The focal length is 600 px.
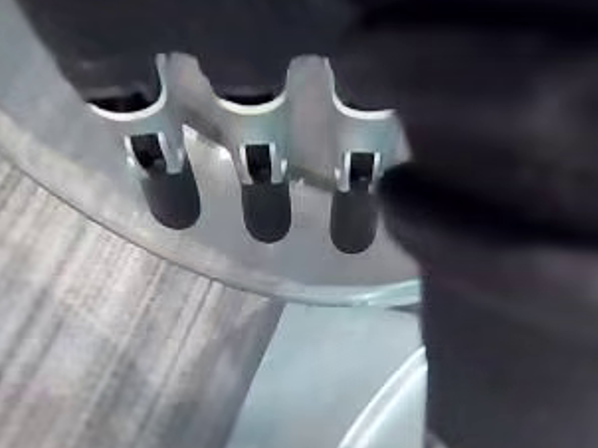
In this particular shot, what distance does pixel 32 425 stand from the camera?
0.468 m

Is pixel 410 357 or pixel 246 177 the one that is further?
pixel 410 357

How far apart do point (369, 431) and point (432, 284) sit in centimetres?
32.0

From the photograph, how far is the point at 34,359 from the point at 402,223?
1.575ft

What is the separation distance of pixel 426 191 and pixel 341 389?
0.383 m

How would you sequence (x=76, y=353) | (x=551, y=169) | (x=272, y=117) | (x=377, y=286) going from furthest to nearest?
(x=76, y=353) > (x=377, y=286) > (x=272, y=117) > (x=551, y=169)

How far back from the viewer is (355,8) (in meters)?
0.071

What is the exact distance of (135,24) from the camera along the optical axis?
0.284 feet

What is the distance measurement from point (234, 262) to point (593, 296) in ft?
0.585

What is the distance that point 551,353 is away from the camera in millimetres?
62

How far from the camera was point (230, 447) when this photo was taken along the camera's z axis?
1.735 ft

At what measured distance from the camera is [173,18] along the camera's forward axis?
0.281 ft

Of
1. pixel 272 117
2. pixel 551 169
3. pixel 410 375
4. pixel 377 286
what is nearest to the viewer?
pixel 551 169

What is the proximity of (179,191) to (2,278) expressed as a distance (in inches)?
15.67

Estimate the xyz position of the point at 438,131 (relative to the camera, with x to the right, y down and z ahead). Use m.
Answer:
(0.015, -0.010, 0.067)

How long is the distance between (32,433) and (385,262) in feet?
1.281

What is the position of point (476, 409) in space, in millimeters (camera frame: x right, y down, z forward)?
(22, 23, 72)

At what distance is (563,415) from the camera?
6.5 cm

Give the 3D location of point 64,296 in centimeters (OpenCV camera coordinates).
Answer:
(-19.6, 6.2, 50.6)

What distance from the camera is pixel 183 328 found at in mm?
546

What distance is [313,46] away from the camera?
0.282ft

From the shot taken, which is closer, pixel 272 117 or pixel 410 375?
pixel 272 117

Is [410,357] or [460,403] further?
[410,357]
